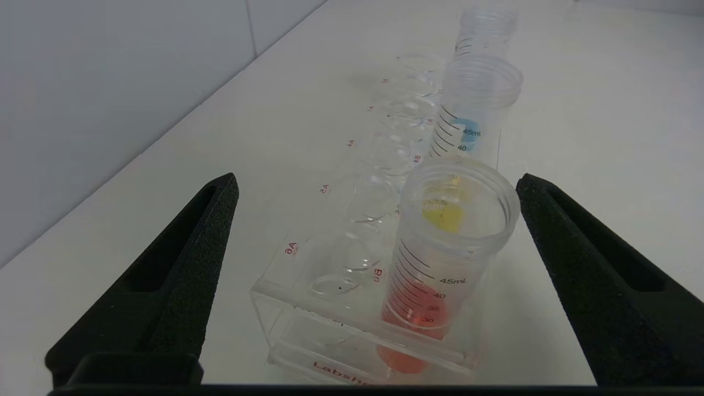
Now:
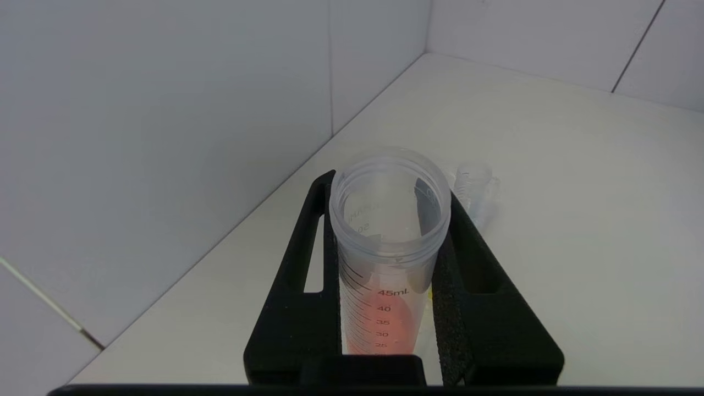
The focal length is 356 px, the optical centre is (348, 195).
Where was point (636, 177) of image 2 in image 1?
[632, 77]
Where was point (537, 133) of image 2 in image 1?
[510, 42]
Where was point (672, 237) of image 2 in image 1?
[698, 132]
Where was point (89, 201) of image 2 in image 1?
out of view
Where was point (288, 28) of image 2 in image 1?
out of view
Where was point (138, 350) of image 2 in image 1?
out of view
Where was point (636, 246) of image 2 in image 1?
[664, 147]
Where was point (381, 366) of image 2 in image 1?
on the gripper
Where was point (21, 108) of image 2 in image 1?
out of view
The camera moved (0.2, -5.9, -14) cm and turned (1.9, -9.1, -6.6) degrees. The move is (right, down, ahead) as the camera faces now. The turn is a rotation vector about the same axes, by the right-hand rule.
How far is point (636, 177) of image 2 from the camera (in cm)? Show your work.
Match in image 1: (632, 77)
Lens distortion: small
With the camera's turn undone = (632, 77) rotated by (-1.9, 9.1, 6.6) degrees = (749, 114)
Parallax in x = 749 − 636 = 113 px
Pixels from centre = 749 − 348 = 401 px
Depth = (focal length × move right − pixels from centre × move ahead) / parallax = (356 × 0.2 − 401 × (-14)) / 113 = (71.2 − (-5614)) / 113 = 5685.2 / 113 = 50.3 cm
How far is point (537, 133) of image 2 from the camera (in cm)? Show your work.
Match in image 1: (510, 42)
Lens distortion: small
With the camera's turn undone = (510, 42) rotated by (-1.9, 9.1, 6.6) degrees = (599, 66)
Parallax in y = 66 − 133 = -67 px
Pixels from centre = 66 − 195 = -129 px
Depth = (focal length × move down − pixels from centre × move ahead) / parallax = (356 × (-5.9) − (-129) × (-14)) / (-67) = (-2100.4 − 1806) / (-67) = -3906.4 / (-67) = 58.3 cm
